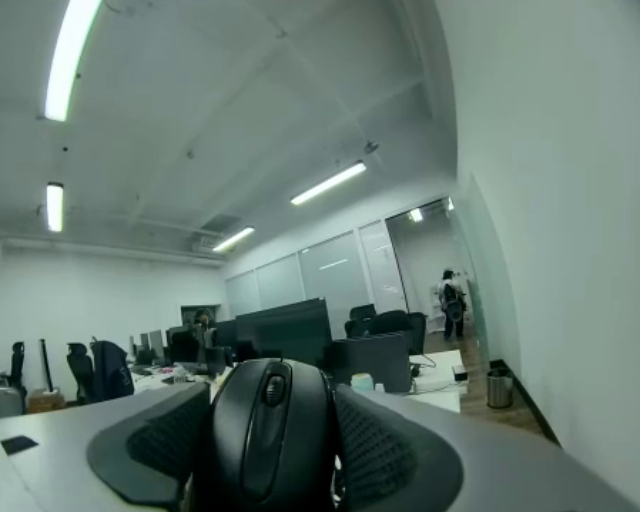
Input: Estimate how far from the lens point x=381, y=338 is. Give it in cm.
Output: 96.1
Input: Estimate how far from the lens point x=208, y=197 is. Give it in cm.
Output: 428.3
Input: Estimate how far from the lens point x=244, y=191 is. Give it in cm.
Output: 416.3
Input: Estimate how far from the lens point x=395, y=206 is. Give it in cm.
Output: 385.9
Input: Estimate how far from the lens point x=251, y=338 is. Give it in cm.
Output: 120.9
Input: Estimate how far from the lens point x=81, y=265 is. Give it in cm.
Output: 296.4
